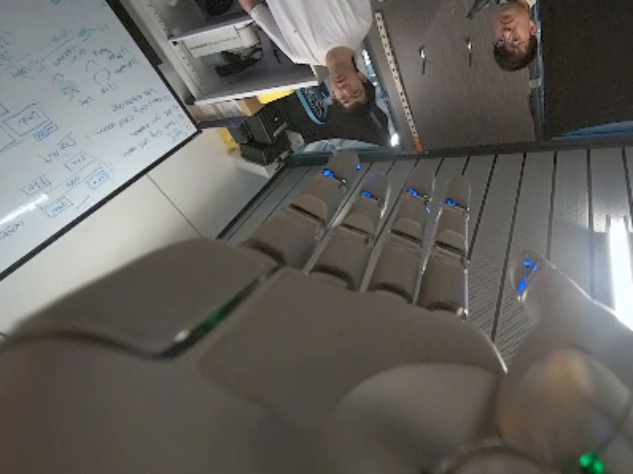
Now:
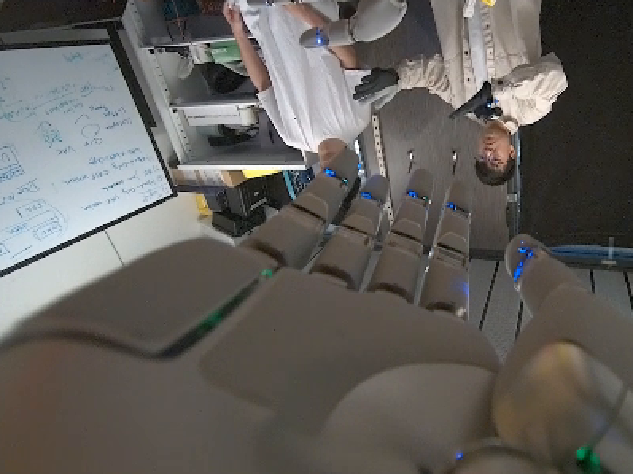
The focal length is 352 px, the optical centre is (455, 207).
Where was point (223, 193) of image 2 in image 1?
[244, 123]
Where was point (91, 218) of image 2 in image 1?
[131, 164]
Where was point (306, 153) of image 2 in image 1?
[315, 67]
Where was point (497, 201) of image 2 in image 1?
[518, 88]
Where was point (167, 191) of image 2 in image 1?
[192, 129]
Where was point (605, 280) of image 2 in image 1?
out of view
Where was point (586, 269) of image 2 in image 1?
[617, 148]
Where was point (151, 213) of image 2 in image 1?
[183, 153]
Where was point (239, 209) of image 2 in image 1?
[263, 137]
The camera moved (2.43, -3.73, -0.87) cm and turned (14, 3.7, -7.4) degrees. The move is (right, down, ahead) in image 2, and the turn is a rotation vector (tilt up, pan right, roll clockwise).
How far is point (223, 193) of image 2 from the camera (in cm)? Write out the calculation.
In image 1: (244, 123)
Lens distortion: small, but non-square pixels can throw off triangulation
Depth ≈ 204.4 cm
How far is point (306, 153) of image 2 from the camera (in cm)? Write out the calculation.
In image 1: (315, 67)
Lens distortion: small, but non-square pixels can throw off triangulation
Depth ≈ 173.7 cm
